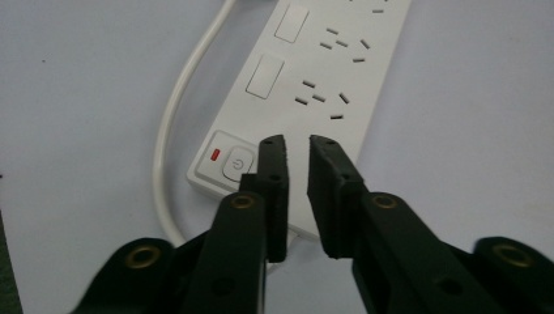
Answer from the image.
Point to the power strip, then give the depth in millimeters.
x=314, y=79, 175 mm
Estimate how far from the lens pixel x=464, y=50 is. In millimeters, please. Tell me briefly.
Looks like 220 mm.
